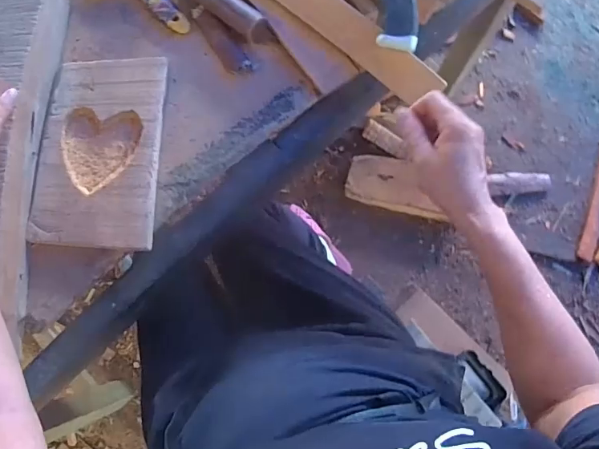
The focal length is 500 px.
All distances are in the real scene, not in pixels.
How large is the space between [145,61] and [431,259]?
86.0 cm

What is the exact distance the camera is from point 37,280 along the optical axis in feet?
1.647

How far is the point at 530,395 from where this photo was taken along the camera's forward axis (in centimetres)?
38.7

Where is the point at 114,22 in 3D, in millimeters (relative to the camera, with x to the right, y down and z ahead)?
(-234, -256, 559)

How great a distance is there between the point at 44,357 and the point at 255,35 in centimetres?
45.0

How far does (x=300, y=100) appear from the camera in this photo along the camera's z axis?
0.536 m

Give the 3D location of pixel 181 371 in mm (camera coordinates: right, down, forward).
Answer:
(-128, 161, 514)

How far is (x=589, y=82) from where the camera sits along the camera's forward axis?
1252 millimetres

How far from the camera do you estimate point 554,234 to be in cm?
118.5

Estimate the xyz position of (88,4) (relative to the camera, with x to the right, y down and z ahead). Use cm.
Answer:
(-27.8, -29.0, 56.4)

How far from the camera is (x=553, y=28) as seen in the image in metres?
1.311

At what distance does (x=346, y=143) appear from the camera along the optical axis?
1.236 meters

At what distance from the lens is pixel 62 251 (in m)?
0.507

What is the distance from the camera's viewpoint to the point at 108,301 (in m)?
0.509
